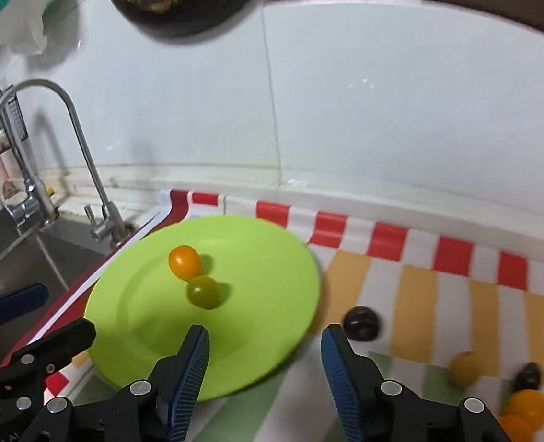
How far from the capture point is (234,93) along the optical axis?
11.84 inches

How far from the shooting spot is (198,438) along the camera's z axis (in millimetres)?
148

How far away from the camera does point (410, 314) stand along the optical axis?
218 millimetres

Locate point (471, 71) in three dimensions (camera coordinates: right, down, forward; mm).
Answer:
(173, -136, 190)

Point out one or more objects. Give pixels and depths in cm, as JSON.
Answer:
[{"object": "yellow-green tomato", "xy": [203, 291], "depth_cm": 23.7}, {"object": "lime green plate", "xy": [260, 268], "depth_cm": 27.3}, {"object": "orange tomato", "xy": [184, 260], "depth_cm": 26.4}]

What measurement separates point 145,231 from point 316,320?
0.26m

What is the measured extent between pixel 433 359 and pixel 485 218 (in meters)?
0.16

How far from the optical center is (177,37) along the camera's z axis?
0.28 m

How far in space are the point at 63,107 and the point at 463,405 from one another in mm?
634

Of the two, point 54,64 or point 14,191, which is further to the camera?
point 14,191

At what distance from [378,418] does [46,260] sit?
0.51 meters

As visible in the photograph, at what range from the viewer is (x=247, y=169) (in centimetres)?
35.0

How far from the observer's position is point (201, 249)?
1.012 feet

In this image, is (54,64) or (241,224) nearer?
(241,224)

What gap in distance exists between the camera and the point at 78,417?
0.06 meters

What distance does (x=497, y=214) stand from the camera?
24.0 centimetres

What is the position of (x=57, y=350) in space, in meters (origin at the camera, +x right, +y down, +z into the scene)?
(-0.101, 0.058, 0.101)
